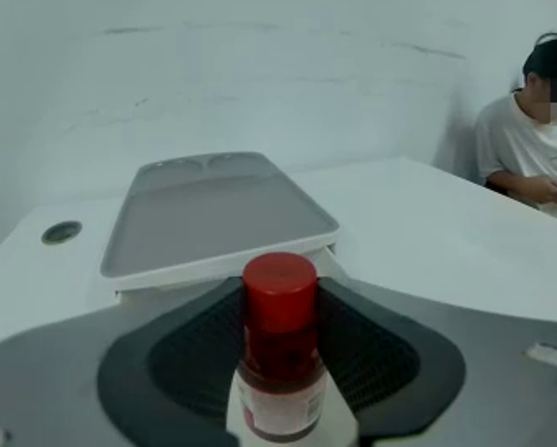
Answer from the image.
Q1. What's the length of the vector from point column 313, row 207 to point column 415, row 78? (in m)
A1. The distance is about 0.62 m.

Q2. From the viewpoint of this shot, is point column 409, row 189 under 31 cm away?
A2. No.

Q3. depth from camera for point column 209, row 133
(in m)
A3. 0.46 m or so.

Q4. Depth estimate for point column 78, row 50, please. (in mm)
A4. 291 mm.

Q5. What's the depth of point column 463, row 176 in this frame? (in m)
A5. It's 0.89 m away.

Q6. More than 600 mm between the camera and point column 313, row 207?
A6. No.

